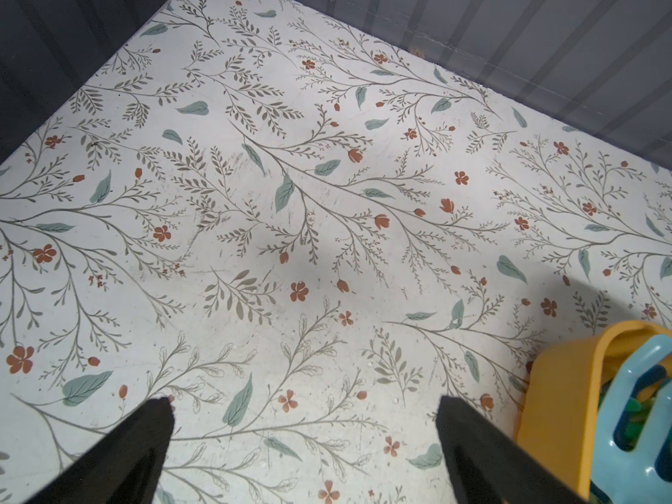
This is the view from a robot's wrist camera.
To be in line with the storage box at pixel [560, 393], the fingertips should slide 17.9 cm to the right.
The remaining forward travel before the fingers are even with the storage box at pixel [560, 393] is 6.9 cm.
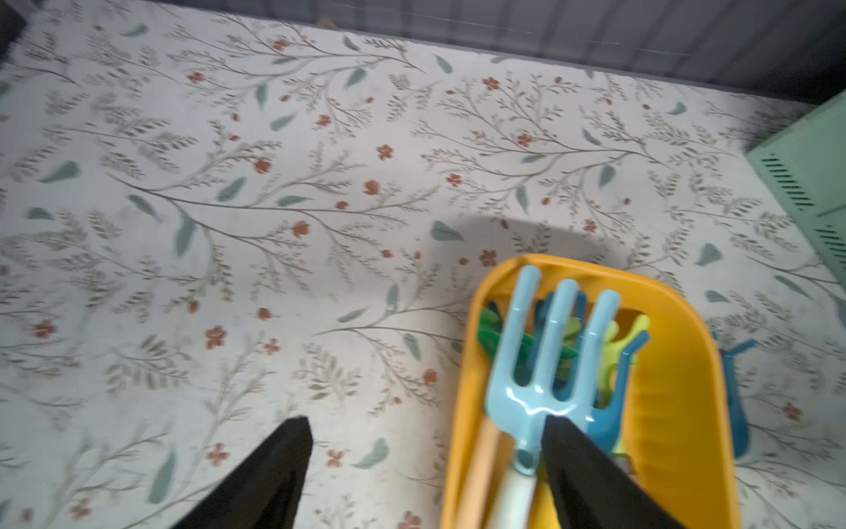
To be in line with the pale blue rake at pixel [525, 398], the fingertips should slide 6.7 cm to the right.
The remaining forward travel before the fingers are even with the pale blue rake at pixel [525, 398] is 7.2 cm.
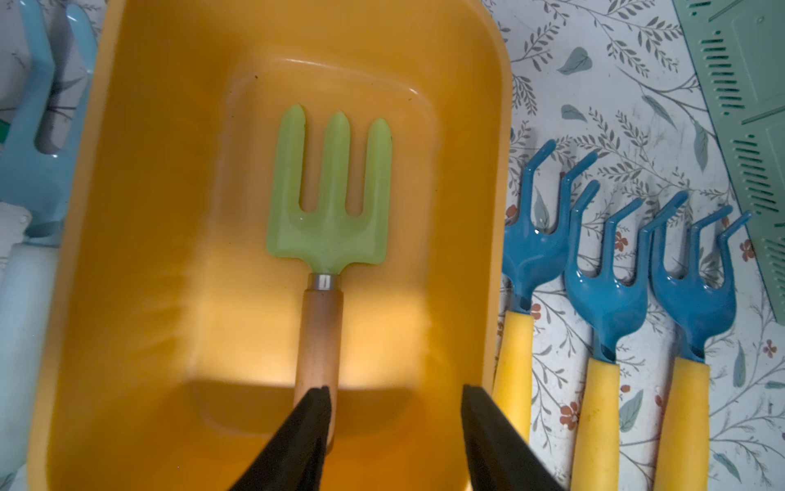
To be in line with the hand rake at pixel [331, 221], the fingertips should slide 3.6 cm to the left.
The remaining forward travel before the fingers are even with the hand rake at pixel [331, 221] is 9.1 cm.
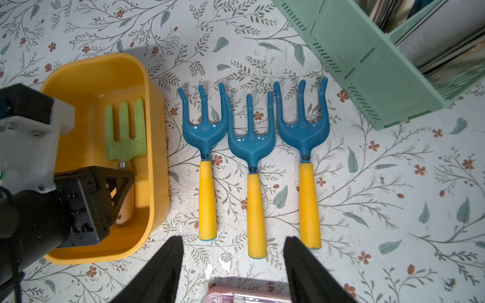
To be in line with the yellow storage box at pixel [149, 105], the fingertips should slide 11.5 cm to the left.
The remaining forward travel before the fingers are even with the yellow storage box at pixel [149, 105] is 16.0 cm.
